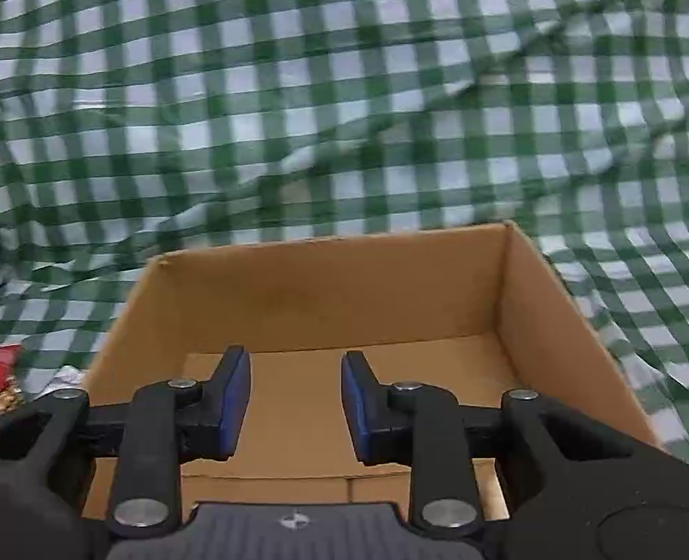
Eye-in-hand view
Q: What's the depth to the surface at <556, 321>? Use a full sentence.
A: The surface at <556, 321> has a depth from the camera of 31.7 cm.
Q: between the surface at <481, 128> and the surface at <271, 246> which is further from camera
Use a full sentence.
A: Checking the surface at <481, 128> against the surface at <271, 246>, the farther from the camera turns out to be the surface at <481, 128>.
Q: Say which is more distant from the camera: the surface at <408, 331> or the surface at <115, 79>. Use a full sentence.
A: Depth comparison of the surface at <408, 331> and the surface at <115, 79>: the farther is the surface at <115, 79>.
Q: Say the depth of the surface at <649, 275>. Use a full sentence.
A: In camera coordinates, the surface at <649, 275> has a depth of 52.6 cm.
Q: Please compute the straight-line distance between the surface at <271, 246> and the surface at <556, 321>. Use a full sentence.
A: From the surface at <271, 246> to the surface at <556, 321> it is 21.2 cm.
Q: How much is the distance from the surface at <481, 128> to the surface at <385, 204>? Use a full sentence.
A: From the surface at <481, 128> to the surface at <385, 204> it is 14.7 cm.
